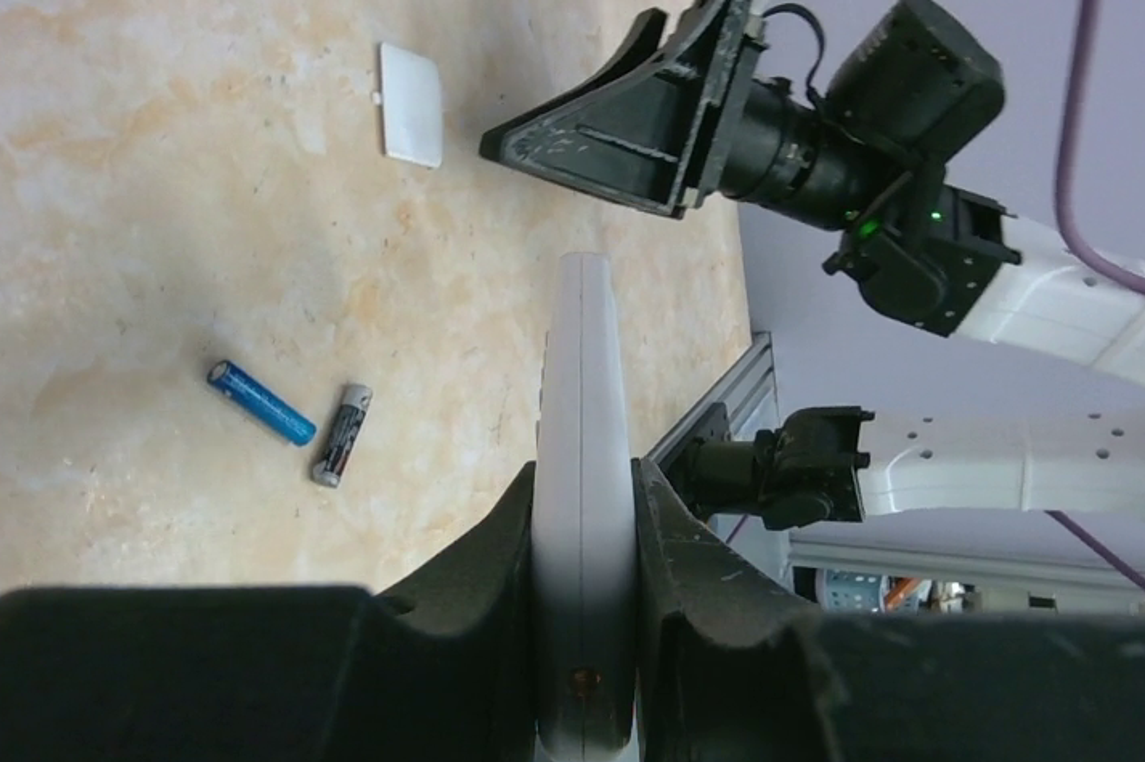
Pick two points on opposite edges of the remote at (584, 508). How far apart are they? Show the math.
Physical span ~ 1.5 cm
Endpoints: (533, 508), (633, 508)
Span in the image = 633 - 533 = 100 px
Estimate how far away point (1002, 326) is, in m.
0.381
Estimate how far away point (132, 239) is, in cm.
21.1
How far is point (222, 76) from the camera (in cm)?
23.7
